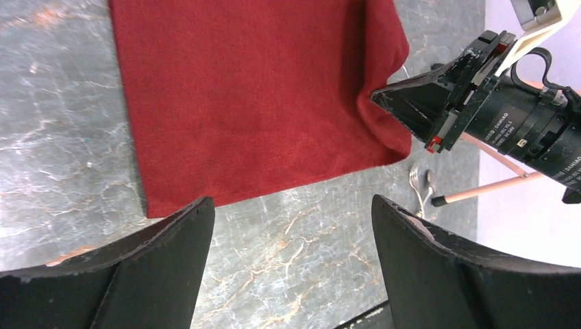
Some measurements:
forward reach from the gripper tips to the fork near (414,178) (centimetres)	23.7
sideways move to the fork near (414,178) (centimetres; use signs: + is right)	+21.8
